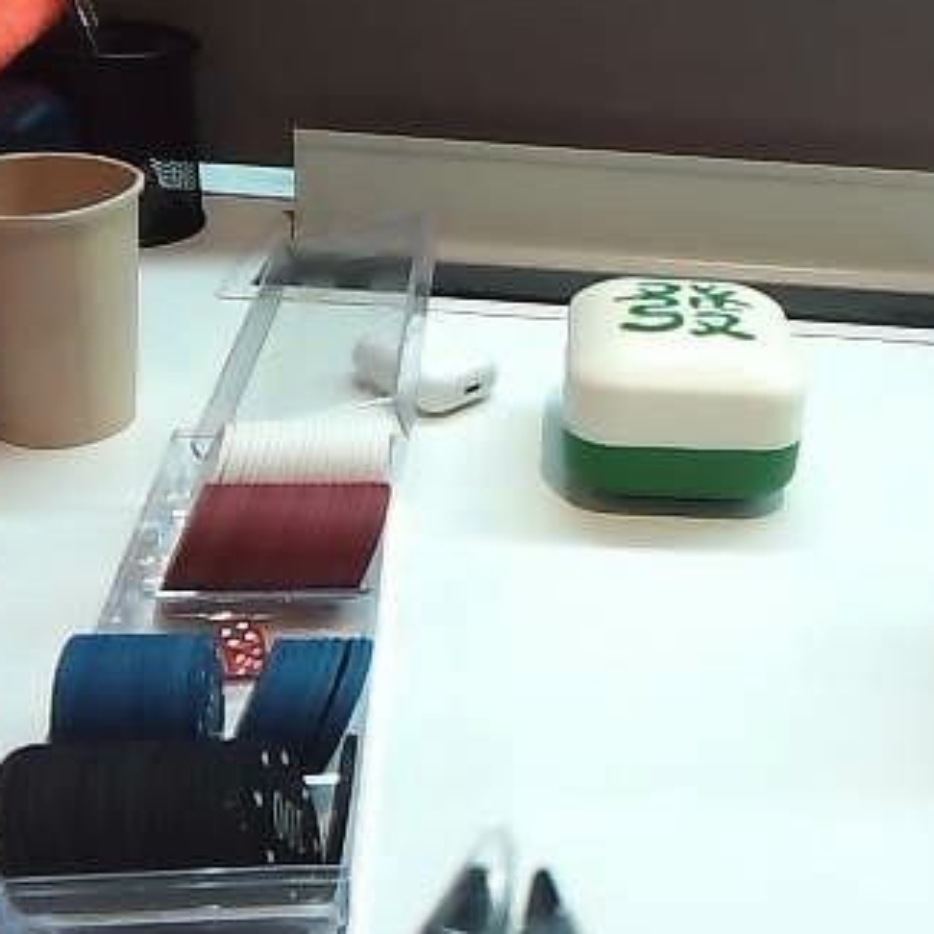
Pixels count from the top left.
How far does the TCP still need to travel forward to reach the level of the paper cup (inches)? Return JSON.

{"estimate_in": 13.7}

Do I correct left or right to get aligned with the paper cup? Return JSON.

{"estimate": "left"}

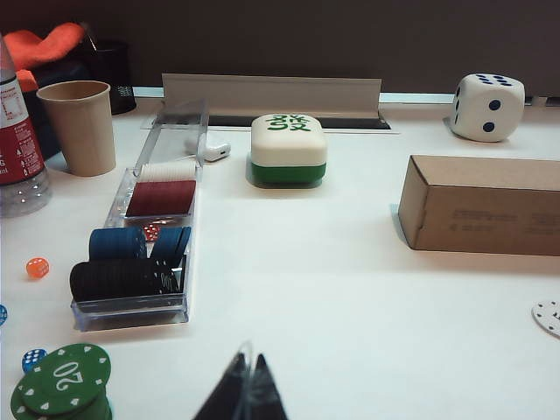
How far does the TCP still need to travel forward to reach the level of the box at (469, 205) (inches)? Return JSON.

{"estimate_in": 9.6}

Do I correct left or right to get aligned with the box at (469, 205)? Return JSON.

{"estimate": "right"}

